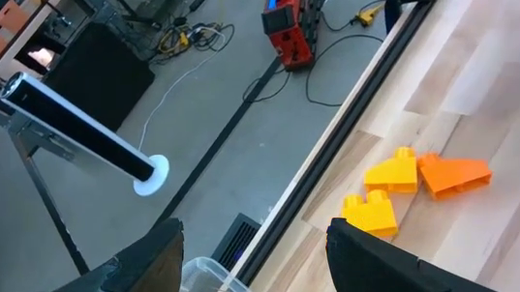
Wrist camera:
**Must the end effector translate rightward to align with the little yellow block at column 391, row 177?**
yes

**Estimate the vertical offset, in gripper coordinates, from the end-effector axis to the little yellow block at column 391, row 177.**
down 0.087m

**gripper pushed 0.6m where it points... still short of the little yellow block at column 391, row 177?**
no

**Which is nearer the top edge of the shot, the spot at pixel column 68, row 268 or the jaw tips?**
the jaw tips

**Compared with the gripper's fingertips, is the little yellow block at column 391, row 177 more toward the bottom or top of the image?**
top

